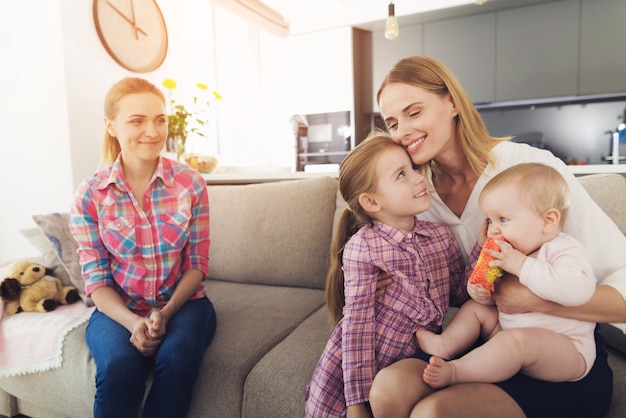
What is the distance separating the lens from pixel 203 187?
149 cm

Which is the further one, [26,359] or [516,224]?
[26,359]

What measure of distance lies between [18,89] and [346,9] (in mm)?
3137

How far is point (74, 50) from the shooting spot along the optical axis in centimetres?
243

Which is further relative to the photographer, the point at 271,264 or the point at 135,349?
the point at 271,264

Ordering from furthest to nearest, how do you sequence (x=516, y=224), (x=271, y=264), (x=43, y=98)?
(x=43, y=98)
(x=271, y=264)
(x=516, y=224)

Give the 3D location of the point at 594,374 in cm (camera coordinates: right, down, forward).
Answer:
(59, 34, 87)

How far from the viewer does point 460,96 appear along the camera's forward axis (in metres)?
1.12

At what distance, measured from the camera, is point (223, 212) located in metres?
1.95

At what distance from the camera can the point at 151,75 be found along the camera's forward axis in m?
2.98

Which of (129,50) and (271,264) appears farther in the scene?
(129,50)

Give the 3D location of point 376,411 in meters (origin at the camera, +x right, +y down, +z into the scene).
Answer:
(0.13, 0.41, 0.86)

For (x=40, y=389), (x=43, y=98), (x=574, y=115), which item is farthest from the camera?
(x=574, y=115)

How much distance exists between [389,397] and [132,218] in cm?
97

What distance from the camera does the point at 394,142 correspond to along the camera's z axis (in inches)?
42.9

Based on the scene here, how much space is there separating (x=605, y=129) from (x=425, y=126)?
3.63 metres

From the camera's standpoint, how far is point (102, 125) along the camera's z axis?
2.61 metres

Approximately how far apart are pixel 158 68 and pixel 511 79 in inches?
125

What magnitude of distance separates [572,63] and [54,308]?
14.2ft

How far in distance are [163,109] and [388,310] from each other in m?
0.98

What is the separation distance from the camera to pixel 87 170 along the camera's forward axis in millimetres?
2520

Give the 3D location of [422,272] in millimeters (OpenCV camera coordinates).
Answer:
(271, 157, 1037)

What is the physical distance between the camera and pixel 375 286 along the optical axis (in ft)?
3.31
